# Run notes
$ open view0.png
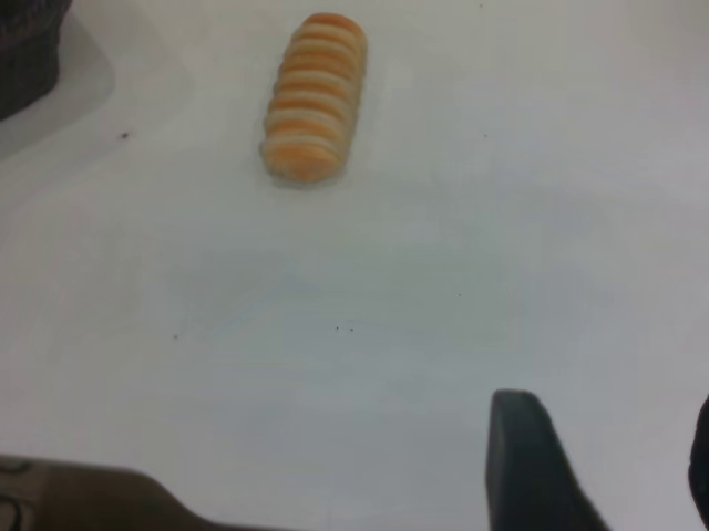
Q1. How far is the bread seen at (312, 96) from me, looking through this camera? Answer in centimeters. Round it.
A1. 48 cm

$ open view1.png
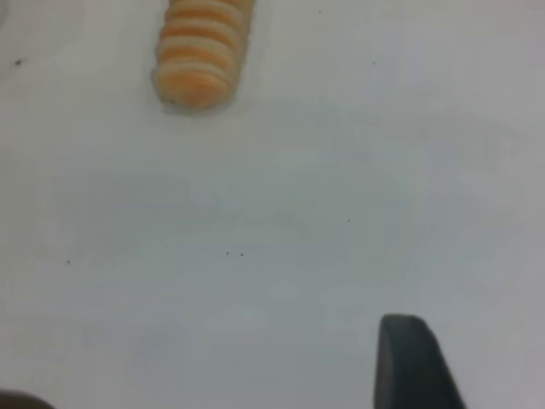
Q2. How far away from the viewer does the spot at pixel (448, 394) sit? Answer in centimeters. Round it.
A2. 10 cm

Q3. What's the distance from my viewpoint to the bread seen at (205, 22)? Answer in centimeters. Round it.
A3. 47 cm

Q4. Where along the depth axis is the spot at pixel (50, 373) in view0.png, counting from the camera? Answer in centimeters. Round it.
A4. 43 cm

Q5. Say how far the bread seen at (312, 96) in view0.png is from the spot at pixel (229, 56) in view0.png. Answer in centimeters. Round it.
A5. 11 cm

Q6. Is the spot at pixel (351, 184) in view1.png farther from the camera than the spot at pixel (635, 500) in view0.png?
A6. Yes

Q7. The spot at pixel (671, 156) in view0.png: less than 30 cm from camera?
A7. No

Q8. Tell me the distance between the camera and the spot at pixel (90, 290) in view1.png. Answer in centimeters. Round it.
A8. 43 cm

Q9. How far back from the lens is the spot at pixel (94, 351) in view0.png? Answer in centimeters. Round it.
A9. 43 cm

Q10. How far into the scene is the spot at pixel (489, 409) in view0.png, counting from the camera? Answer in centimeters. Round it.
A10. 42 cm

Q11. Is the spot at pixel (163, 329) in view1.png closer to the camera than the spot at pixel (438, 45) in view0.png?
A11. Yes

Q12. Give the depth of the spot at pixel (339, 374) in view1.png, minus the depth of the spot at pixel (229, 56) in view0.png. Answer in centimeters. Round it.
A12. -13 cm

